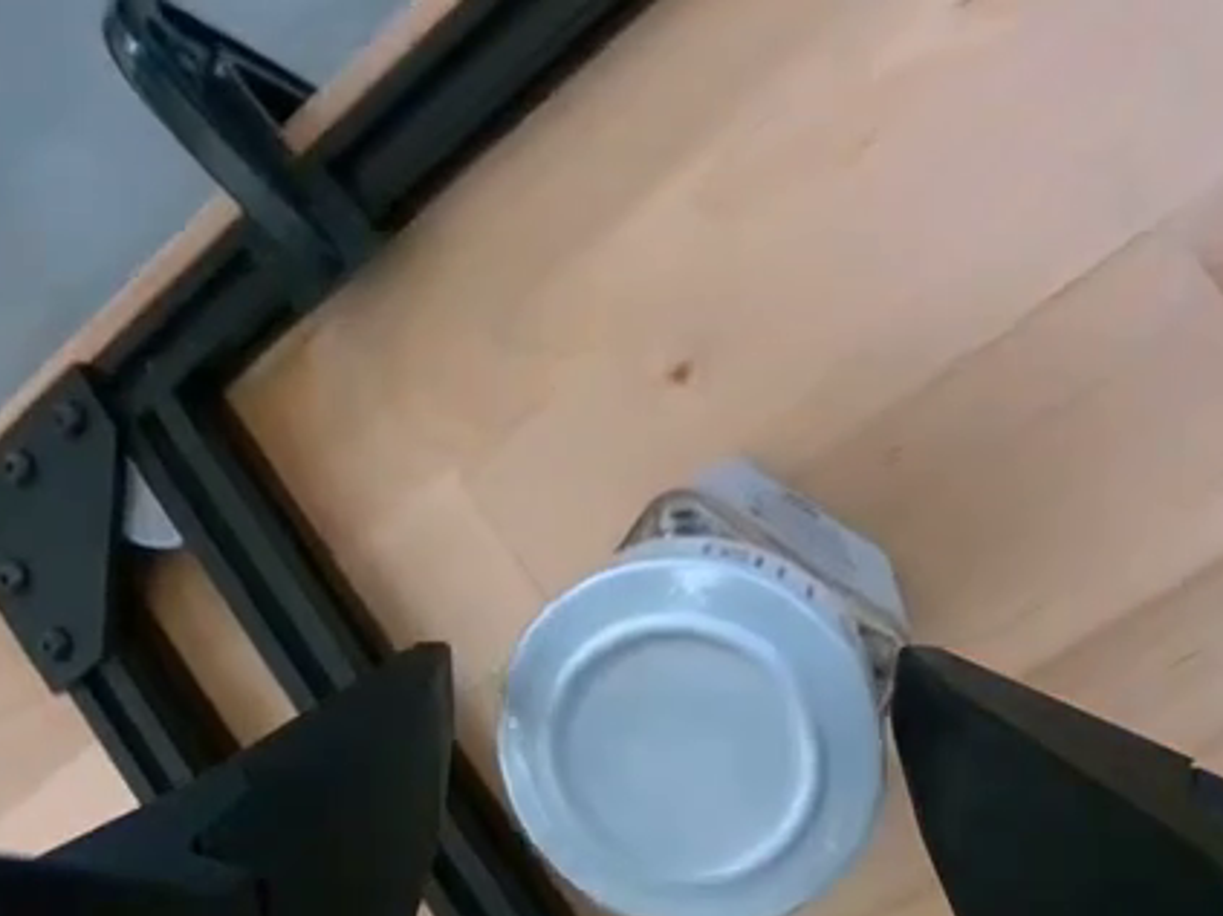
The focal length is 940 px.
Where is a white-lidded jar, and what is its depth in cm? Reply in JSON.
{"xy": [698, 741], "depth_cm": 11.0}
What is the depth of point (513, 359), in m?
0.222
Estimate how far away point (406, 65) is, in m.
0.202
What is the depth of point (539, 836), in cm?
11.6
